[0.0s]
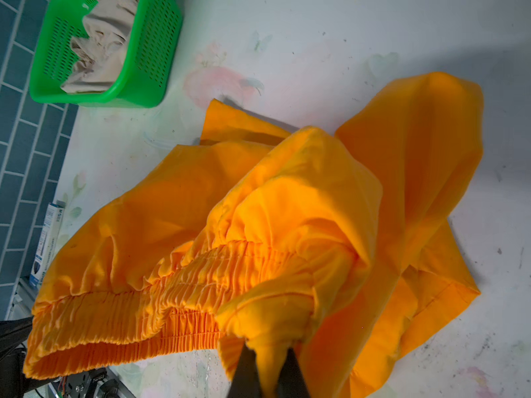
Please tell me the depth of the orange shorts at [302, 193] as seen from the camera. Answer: About 10.7 cm.
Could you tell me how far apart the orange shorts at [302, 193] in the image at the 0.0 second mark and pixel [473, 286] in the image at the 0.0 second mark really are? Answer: About 21.4 cm.
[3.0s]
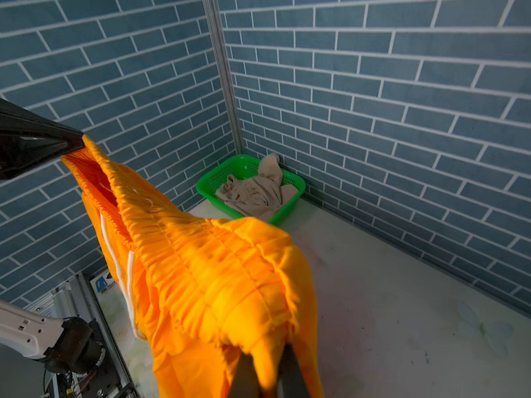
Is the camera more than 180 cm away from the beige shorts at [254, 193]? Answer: No.
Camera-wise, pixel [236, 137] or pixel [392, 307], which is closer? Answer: Pixel [392, 307].
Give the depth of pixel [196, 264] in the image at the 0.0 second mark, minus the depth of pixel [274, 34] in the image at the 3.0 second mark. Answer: -47.7 cm.
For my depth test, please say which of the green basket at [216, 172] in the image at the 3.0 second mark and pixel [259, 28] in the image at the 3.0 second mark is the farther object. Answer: The green basket at [216, 172] in the image at the 3.0 second mark.
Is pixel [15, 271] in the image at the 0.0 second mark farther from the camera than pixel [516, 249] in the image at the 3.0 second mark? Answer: Yes.
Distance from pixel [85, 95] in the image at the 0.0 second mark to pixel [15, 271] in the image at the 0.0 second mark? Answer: About 54.9 cm.
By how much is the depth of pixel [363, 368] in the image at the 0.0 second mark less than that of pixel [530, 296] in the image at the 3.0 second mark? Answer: 29.1 cm.
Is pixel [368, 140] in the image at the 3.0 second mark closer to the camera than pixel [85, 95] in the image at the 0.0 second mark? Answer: No.
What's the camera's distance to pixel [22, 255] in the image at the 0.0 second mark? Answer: About 60.8 cm.
